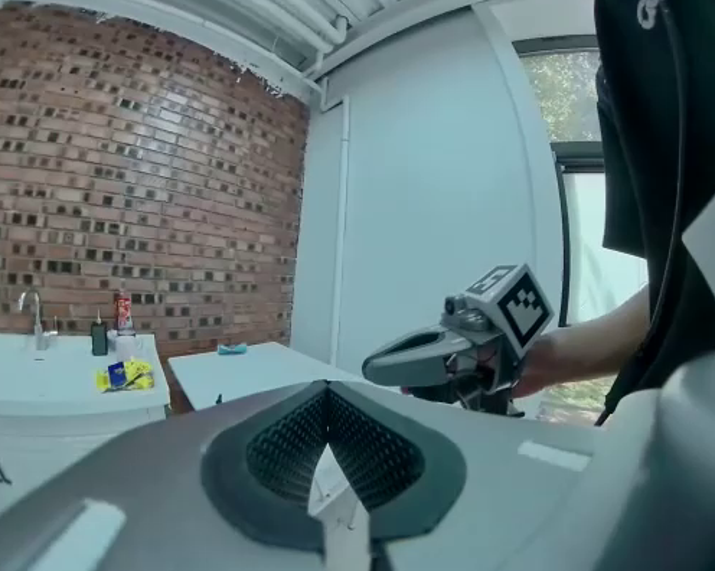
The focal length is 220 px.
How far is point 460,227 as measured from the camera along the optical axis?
86.5 centimetres

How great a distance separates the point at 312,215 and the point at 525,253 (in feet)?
3.830

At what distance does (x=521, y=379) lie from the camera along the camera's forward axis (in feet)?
0.625

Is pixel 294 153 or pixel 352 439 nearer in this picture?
pixel 352 439

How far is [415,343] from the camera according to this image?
0.231 metres

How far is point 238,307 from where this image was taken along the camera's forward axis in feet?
3.661

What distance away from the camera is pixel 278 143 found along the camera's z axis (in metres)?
1.208

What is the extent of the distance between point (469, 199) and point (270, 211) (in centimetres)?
108.3

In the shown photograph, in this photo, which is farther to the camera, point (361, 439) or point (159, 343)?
point (159, 343)

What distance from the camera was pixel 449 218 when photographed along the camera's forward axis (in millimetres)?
892

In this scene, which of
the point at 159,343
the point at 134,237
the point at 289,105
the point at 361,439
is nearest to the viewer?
the point at 361,439

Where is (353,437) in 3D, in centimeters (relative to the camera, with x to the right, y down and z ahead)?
(0.0, 6.7, 8.6)

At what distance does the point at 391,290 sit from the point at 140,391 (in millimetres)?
1034

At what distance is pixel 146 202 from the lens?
0.667 m

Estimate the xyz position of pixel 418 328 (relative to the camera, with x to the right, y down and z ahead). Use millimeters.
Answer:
(276, 190, 967)

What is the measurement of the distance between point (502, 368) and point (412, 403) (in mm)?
150

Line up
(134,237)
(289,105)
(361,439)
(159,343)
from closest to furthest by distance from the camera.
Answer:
(361,439), (134,237), (159,343), (289,105)

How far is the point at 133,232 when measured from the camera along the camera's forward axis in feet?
2.103

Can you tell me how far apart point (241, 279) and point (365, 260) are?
27.54 inches

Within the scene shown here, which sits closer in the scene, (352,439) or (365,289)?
(352,439)

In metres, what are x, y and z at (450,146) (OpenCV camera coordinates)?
(0.440, -0.626, 0.867)

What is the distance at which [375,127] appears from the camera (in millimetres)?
1080

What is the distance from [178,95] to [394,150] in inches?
46.55
